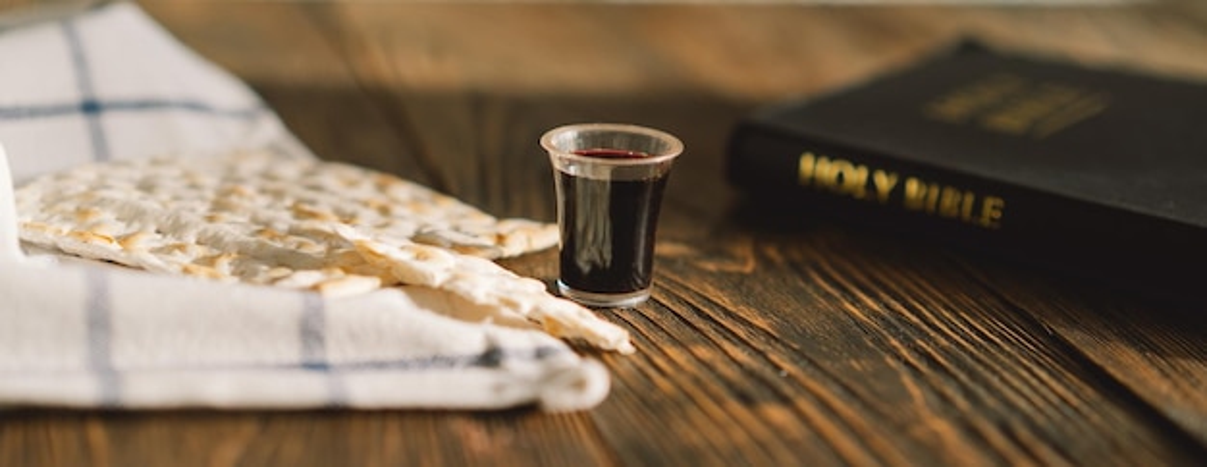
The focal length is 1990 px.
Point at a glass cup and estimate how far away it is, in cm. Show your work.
Location: (608, 207)
Edges: (604, 305), (612, 124)
Size in the image = √((612 - 604)² + (305 - 124)²) = 181 px
Physical size ≈ 4.0 cm
Distance = focal length × physical size / size in the image = 1990 × 4.0 / 181 = 44.0 cm
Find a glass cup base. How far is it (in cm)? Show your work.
Location: (604, 298)
Edges: (558, 290), (648, 298)
Size in the image = √((648 - 558)² + (298 - 290)²) = 90 px
Physical size ≈ 2.0 cm
Distance = focal length × physical size / size in the image = 1990 × 2.0 / 90 = 44.2 cm
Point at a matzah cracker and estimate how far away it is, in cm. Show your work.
Location: (294, 228)
Edges: (16, 193), (623, 332)
Size in the image = √((623 - 16)² + (332 - 193)²) = 623 px
Physical size ≈ 14.4 cm
Distance = focal length × physical size / size in the image = 1990 × 14.4 / 623 = 46.0 cm
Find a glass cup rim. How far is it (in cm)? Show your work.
Location: (619, 130)
Edges: (540, 139), (681, 147)
Size in the image = √((681 - 540)² + (147 - 139)²) = 141 px
Physical size ≈ 3.1 cm
Distance = focal length × physical size / size in the image = 1990 × 3.1 / 141 = 43.8 cm
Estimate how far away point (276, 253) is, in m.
0.440
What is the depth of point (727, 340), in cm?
43.1
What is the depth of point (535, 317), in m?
0.419
